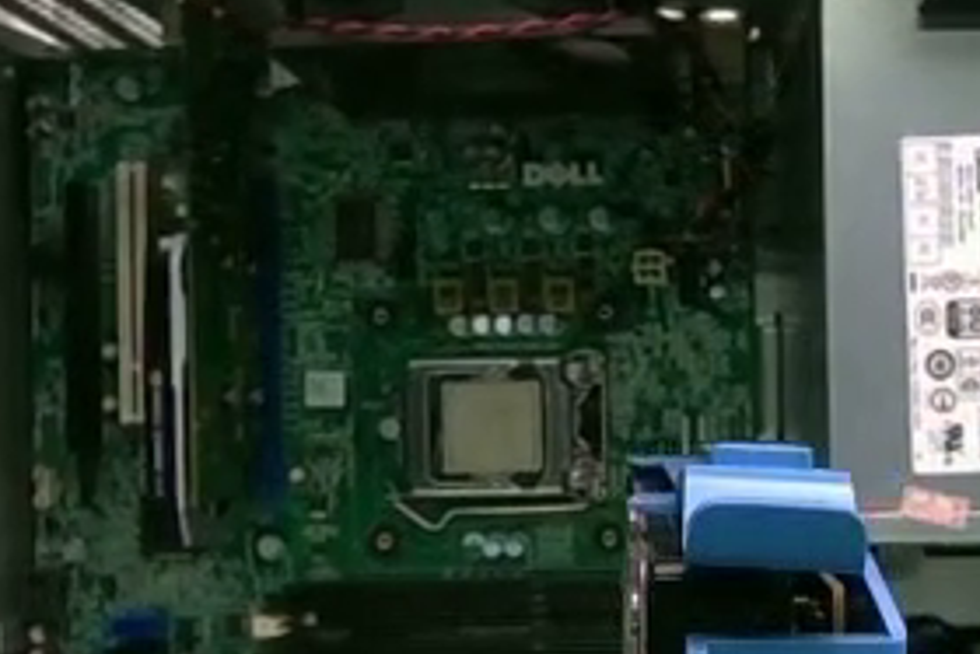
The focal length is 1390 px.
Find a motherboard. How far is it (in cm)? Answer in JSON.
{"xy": [369, 330], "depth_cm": 46.1}
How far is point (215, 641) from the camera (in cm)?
46.1
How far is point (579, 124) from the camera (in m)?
0.460
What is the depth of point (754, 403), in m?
0.462
